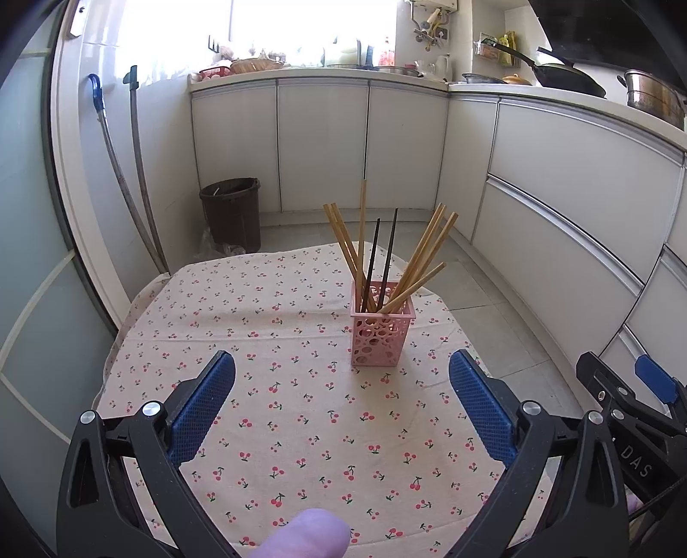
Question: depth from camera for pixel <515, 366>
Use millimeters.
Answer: 641

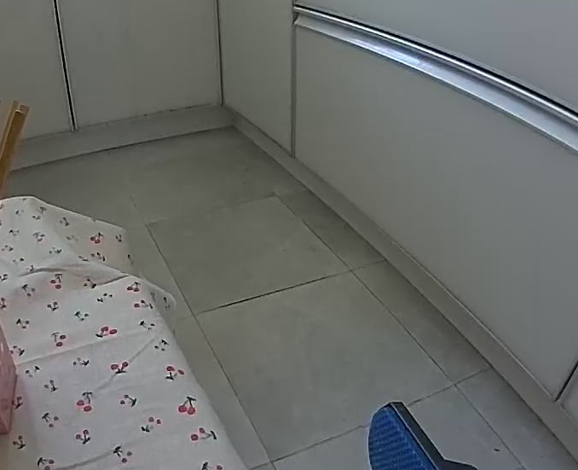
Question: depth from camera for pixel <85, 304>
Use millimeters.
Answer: 439

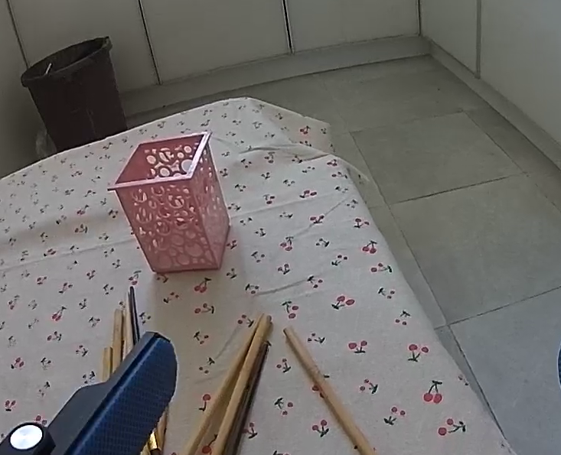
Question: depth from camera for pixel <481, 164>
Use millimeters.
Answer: 911

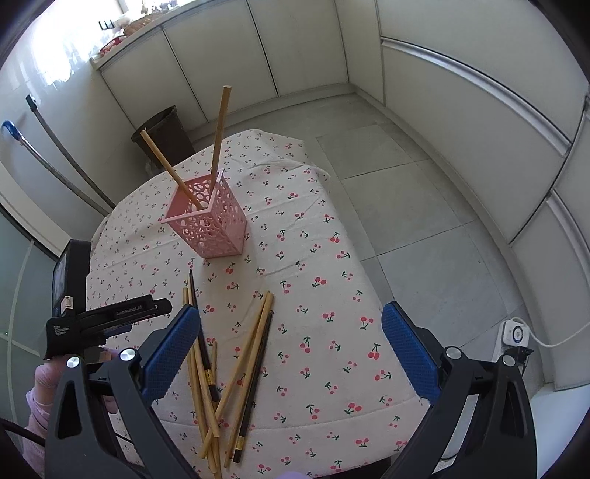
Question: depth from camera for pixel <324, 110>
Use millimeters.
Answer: 1015

